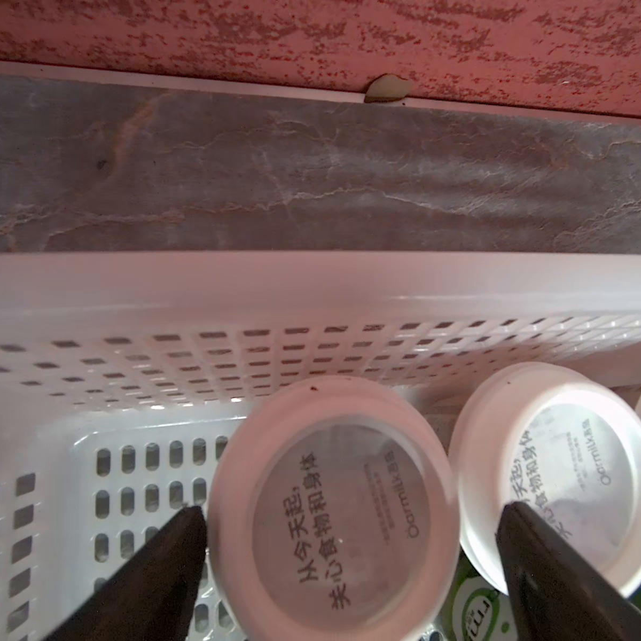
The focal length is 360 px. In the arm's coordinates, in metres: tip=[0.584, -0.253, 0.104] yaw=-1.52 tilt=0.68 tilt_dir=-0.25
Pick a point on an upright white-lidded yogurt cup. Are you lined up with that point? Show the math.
Upright white-lidded yogurt cup: pixel (337, 509)
Spot straight below the gripper: (351, 519)
Offset right in the picture ~ -0.004 m
Offset up in the picture ~ 0.003 m
Picture right, in the arm's axes = (cos(yaw), sin(yaw)) = (cos(-1.52), sin(-1.52)) = (0.051, -0.999)
Picture up, in the arm's axes = (-sin(yaw), cos(yaw)) = (0.999, 0.051)
Move = offset right * picture right + offset up * picture up = -0.004 * (0.051, -0.999) + 0.003 * (0.999, 0.051) = (0.003, 0.004) m
Target = tip + move = (0.584, -0.253) + (0.003, 0.004) = (0.587, -0.249) m
Length of the move = sqrt(0.003**2 + 0.004**2) = 0.005 m
Lined up (within 0.02 m)? 0.005 < 0.02, so yes
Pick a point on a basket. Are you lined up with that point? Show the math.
Basket: pixel (344, 289)
Spot straight below the gripper: (351, 519)
Offset right in the picture ~ -0.007 m
Offset up in the picture ~ 0.053 m
Picture right, in the arm's axes = (cos(yaw), sin(yaw)) = (cos(-1.52), sin(-1.52)) = (0.051, -0.999)
Picture up, in the arm's axes = (-sin(yaw), cos(yaw)) = (0.999, 0.051)
Move = offset right * picture right + offset up * picture up = -0.007 * (0.051, -0.999) + 0.053 * (0.999, 0.051) = (0.053, 0.010) m
Target = tip + move = (0.584, -0.253) + (0.053, 0.010) = (0.637, -0.243) m
Length of the move = sqrt(0.053**2 + 0.010**2) = 0.054 m
Lined up (within 0.02 m)? 0.054 >= 0.02, so no
